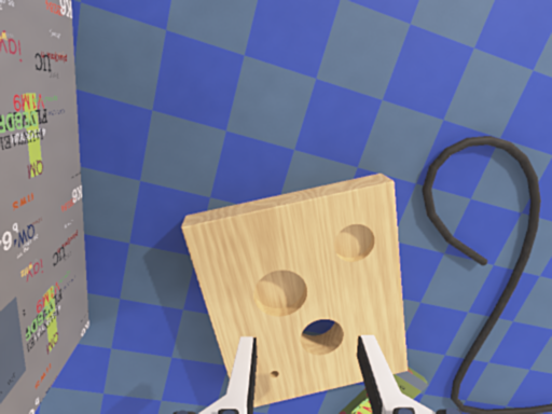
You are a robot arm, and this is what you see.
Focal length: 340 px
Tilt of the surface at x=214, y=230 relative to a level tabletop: 0°
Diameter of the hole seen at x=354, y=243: 2.0 cm
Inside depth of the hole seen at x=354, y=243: 0.4 cm
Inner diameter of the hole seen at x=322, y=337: 2.3 cm
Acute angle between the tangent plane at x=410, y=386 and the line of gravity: 90°
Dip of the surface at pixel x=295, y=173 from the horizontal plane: 0°
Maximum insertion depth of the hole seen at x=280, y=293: 0.7 cm
